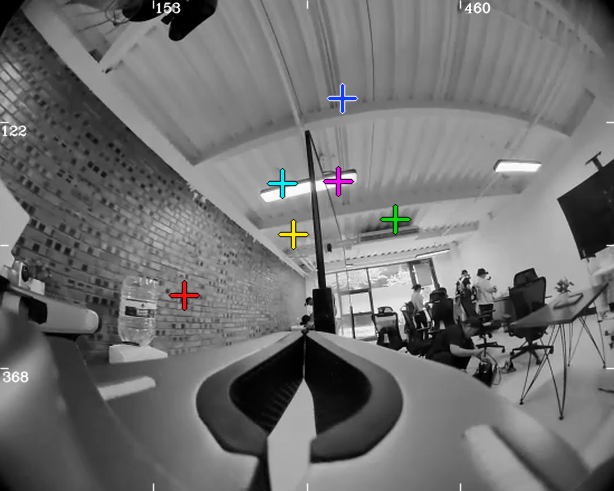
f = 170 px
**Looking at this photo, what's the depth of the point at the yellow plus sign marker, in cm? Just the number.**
344

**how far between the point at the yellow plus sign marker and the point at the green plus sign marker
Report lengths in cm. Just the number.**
206

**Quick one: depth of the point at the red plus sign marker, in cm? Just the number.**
123

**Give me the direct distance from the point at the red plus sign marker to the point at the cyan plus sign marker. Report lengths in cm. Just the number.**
169

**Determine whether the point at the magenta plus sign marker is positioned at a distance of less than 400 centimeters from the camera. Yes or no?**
yes

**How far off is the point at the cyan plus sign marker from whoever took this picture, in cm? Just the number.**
213

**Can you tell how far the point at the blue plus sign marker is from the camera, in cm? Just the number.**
118

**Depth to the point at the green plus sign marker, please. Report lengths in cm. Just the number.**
299

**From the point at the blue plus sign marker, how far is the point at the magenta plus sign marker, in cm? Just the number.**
77

